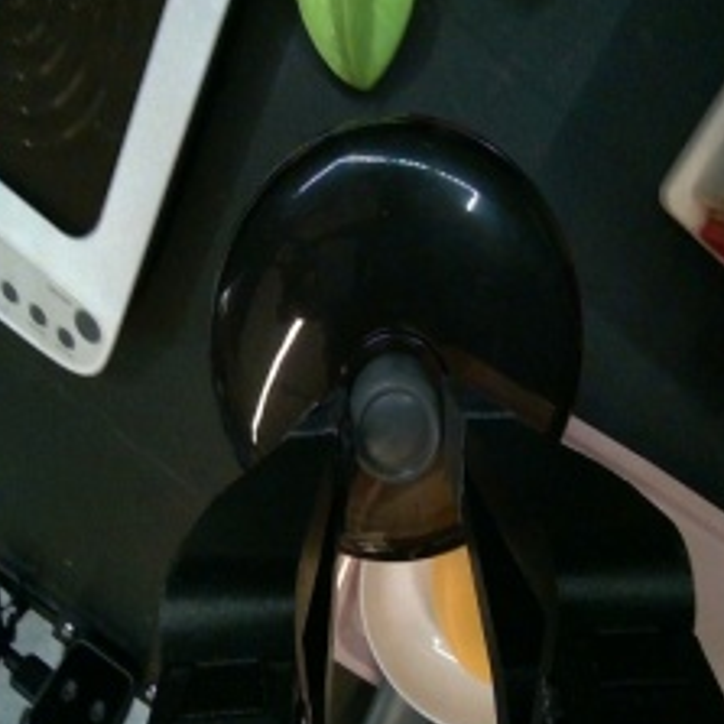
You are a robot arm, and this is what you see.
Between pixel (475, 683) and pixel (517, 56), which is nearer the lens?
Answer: pixel (517, 56)
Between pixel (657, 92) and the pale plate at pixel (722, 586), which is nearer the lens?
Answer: pixel (657, 92)
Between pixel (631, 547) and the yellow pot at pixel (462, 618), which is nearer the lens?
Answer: pixel (631, 547)
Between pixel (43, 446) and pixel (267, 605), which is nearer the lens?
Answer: pixel (267, 605)
